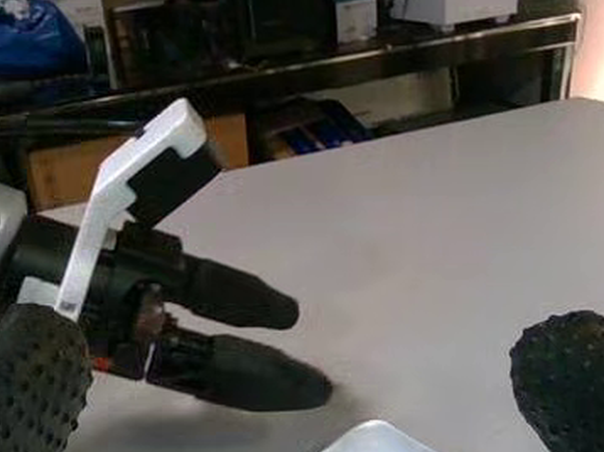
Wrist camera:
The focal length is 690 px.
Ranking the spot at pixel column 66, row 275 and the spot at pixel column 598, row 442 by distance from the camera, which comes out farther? spot at pixel column 66, row 275
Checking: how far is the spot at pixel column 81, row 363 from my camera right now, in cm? 9.3
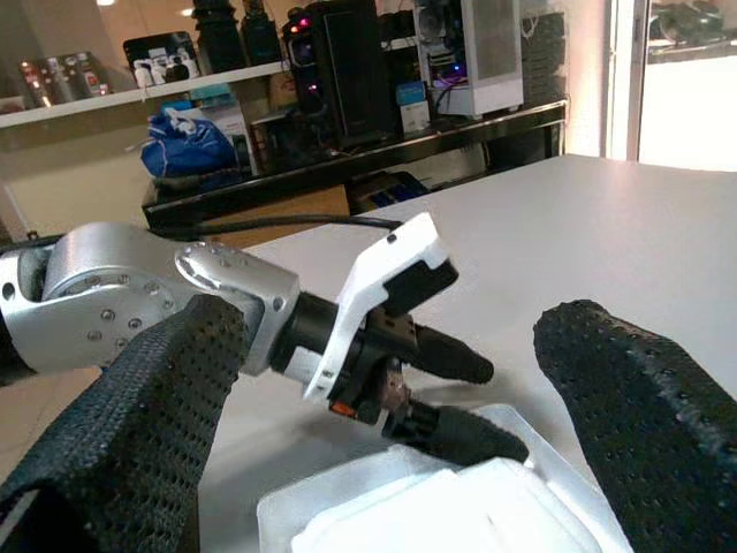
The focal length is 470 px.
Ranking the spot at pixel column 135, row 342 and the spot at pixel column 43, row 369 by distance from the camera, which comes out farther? spot at pixel column 43, row 369
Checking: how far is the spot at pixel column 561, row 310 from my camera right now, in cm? 9.5
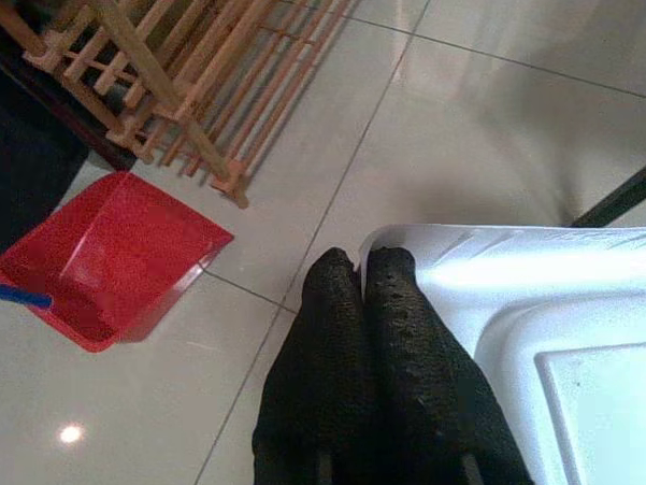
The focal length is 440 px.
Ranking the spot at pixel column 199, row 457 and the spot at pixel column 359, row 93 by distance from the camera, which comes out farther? spot at pixel column 359, row 93
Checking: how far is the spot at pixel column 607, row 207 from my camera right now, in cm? 54.0
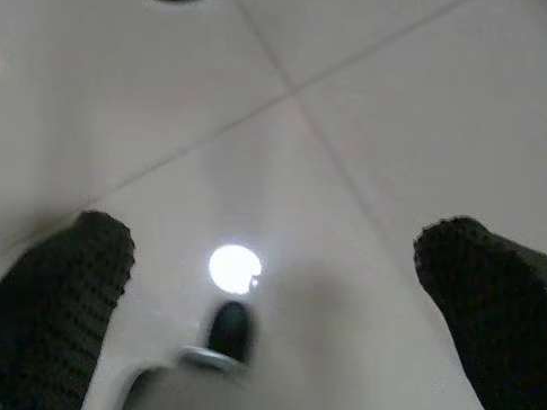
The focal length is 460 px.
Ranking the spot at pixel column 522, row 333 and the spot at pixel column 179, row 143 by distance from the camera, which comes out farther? spot at pixel column 179, row 143
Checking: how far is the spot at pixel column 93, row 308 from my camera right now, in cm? 8.1
